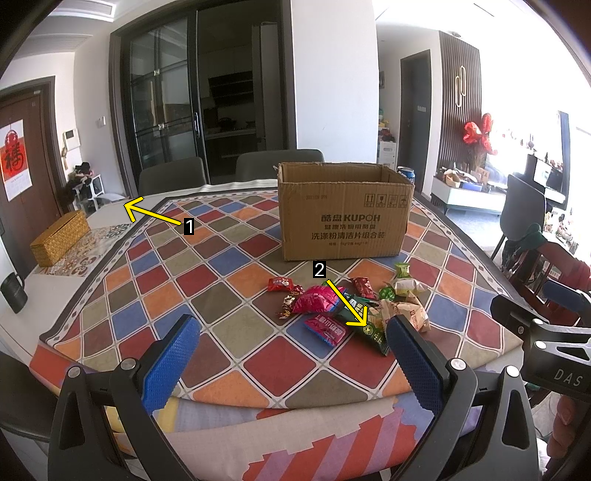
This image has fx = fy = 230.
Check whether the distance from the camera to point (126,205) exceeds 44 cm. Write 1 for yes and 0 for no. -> 1
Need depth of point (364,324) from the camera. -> 27.1 cm
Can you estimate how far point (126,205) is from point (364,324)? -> 104.8 cm
